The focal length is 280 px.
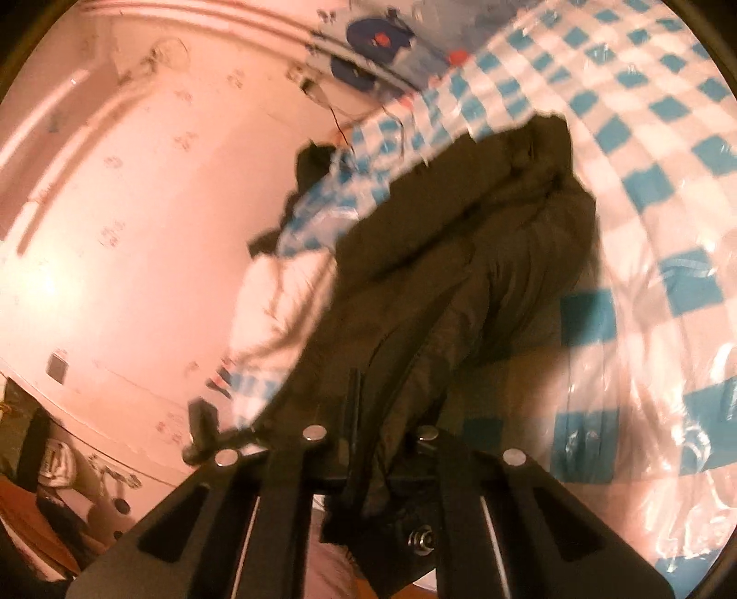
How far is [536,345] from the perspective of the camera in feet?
0.731

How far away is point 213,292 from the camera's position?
88.3 cm

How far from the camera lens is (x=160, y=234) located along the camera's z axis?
2.607ft

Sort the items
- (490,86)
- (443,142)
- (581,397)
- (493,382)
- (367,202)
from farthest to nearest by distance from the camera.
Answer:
(367,202) → (443,142) → (490,86) → (493,382) → (581,397)

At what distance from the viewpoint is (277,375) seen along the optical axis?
0.651 m

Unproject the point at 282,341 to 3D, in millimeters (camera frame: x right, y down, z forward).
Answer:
(-206, 73, 642)

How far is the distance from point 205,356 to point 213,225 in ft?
1.582

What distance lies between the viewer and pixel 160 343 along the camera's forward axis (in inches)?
29.15

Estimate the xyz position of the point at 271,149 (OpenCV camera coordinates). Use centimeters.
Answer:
(-46.5, -74.4, 112.6)

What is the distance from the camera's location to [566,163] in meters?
0.240

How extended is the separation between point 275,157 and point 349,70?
529 millimetres

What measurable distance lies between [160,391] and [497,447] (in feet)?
3.078

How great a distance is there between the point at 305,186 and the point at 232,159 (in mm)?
510

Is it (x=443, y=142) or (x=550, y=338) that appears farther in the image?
(x=443, y=142)

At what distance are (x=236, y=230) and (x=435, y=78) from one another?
36.29 inches

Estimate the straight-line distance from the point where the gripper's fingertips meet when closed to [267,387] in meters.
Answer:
0.602

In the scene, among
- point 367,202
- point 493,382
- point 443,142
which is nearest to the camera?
point 493,382

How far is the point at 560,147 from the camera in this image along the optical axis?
0.246 metres

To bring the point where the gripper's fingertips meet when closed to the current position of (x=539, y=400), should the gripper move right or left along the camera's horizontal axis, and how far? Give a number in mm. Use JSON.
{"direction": "right", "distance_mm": 139}

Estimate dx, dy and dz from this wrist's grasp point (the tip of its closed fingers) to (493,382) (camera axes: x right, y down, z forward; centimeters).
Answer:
(11.4, 3.2, 11.7)

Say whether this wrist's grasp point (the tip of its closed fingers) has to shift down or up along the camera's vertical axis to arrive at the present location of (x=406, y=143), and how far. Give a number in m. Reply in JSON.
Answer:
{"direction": "up", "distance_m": 0.525}

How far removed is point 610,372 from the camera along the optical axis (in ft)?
0.507

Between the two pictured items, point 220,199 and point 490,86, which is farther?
point 220,199

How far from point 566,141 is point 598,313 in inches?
9.12

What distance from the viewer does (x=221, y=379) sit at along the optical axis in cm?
79.4

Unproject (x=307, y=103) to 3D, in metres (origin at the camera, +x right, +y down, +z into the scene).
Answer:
(-0.299, -0.967, 1.062)

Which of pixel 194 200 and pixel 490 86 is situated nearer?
pixel 490 86
